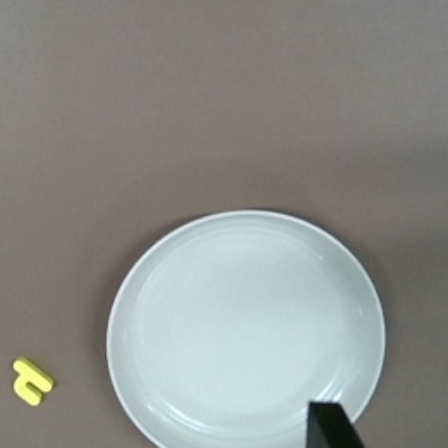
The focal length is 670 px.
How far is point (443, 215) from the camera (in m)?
0.479
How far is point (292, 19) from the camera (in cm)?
45.8
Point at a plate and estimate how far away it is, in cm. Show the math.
Position in the image: (246, 318)
Edge pixels: (136, 423), (352, 256)
Size in the image = √((352 − 136)² + (423 − 256)²) = 273 px
True size ≈ 19.7 cm
Distance from the camera = focal length × true size ÷ size in the image = 670 × 19.7 ÷ 273 = 48.3 cm
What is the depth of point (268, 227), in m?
0.473
